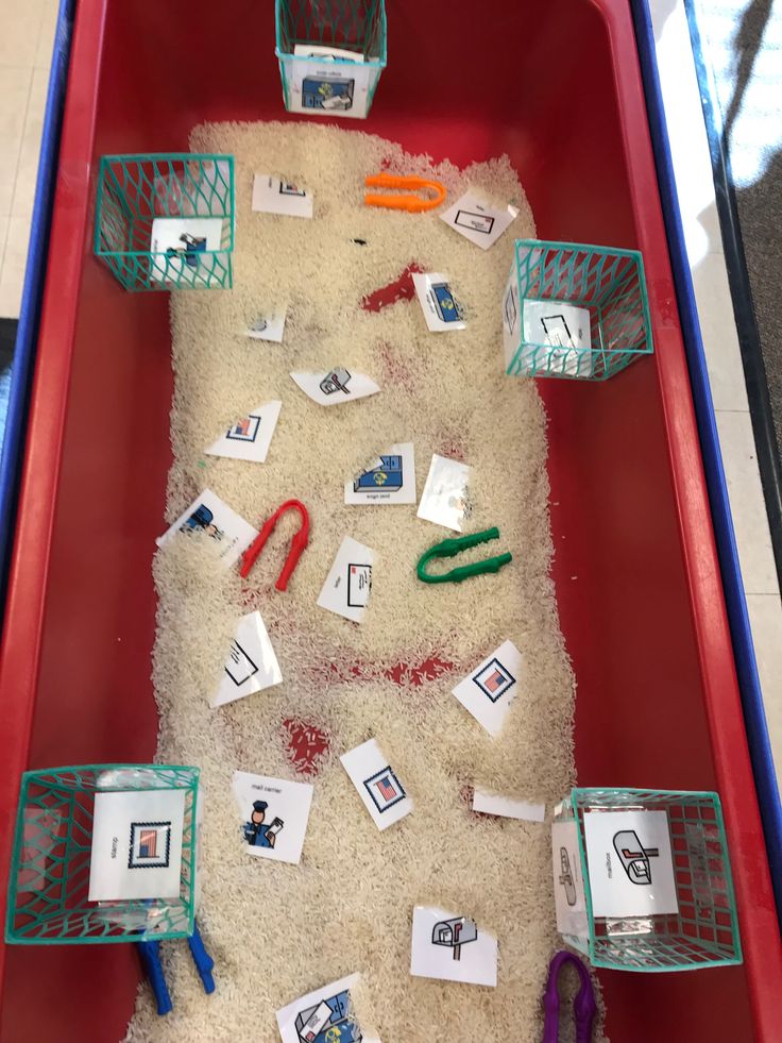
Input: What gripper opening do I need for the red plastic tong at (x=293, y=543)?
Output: 5.1 cm.
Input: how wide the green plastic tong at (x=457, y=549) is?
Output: 4.7 cm.
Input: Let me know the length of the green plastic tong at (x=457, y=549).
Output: 10.6 cm.
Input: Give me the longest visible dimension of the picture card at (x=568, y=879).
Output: 10.6 cm.
